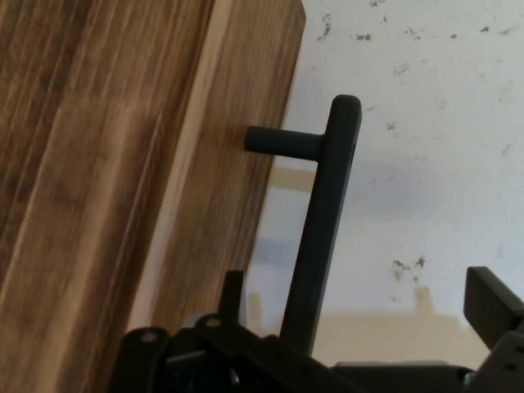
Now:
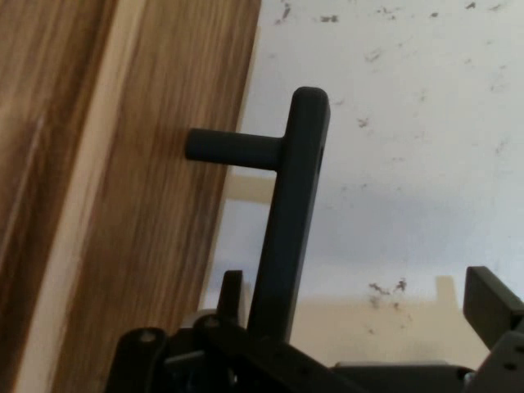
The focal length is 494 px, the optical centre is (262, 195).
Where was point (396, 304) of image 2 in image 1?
[416, 278]
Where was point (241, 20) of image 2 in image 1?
[290, 38]
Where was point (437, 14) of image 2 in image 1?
[456, 35]
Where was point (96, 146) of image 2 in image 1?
[190, 136]
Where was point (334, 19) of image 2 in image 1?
[368, 37]
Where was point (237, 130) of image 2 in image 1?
[283, 128]
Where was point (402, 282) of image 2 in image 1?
[421, 260]
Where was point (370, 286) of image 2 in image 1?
[394, 262]
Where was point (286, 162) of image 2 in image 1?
[325, 156]
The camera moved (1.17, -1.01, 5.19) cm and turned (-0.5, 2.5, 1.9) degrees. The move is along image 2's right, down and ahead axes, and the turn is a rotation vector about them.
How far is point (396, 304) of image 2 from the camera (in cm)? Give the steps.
Same point in image 1: (416, 278)
Lens distortion: small
With the camera's turn undone = (416, 278) rotated by (0.5, -2.5, -1.9) degrees = (395, 268)
Shift in y = 268 − 304 = -36 px
Pixels from centre = 268 − 195 = 73 px
Depth = (focal length × move down − pixels from centre × move ahead) ÷ shift = (494 × (-1.01) − 73 × 5.19) ÷ (-36) = (-498.94 − 378.87) ÷ (-36) = -877.81 ÷ (-36) = 24.4 cm
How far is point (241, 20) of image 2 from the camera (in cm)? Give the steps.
Same point in image 1: (290, 38)
Lens distortion: small
With the camera's turn undone = (290, 38) rotated by (0.5, -2.5, -1.9) degrees = (263, 33)
Shift in x = 263 − 241 = 22 px
Pixels from centre = 263 − 262 = 1 px
Depth = (focal length × move right − pixels from centre × move ahead) ÷ shift = (494 × 1.17 − 1 × 5.19) ÷ 22 = (577.98 − 5.19) ÷ 22 = 572.79 ÷ 22 = 26.0 cm
